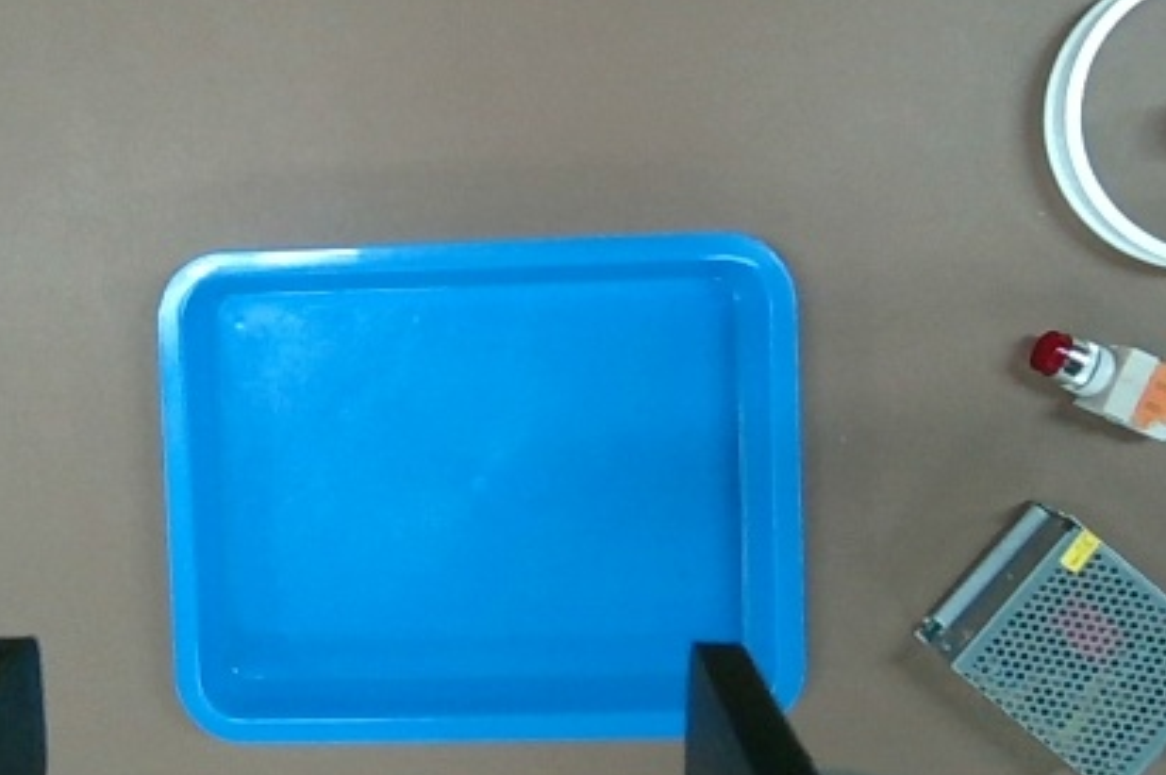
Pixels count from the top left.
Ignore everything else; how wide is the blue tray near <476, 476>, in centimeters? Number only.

33.2

